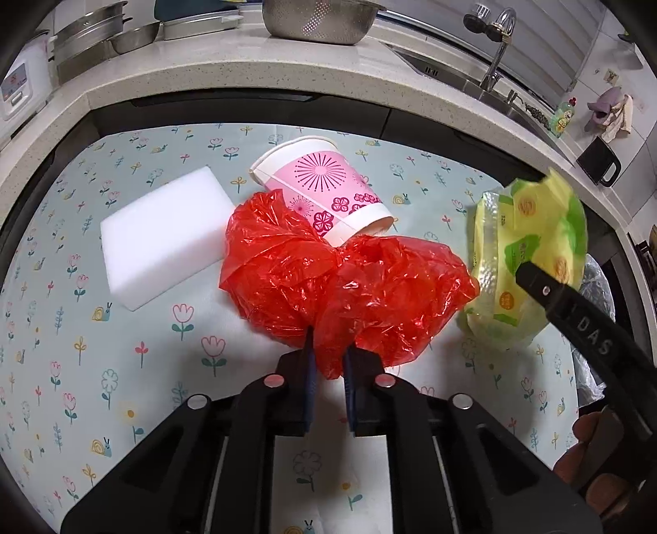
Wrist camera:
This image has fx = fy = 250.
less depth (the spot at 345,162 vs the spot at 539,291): the spot at 539,291
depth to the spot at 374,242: 4.8 inches
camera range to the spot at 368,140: 10.8 inches
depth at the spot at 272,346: 5.5 inches
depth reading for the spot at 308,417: 2.7 inches
